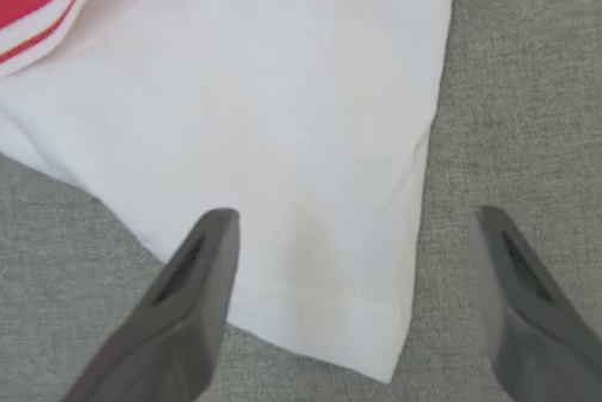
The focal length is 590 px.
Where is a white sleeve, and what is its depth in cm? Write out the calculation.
Pixel: (232, 89)
Opposite edges: (15, 71), (426, 135)
Size in the image = sqrt((426 - 15)^2 + (135 - 71)^2) = 416 px
True size: about 10.7 cm
Depth = focal length * true size / size in the image = 590 * 10.7 / 416 = 15.2 cm
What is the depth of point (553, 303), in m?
0.083
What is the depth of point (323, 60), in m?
0.142
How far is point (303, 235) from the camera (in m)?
0.140
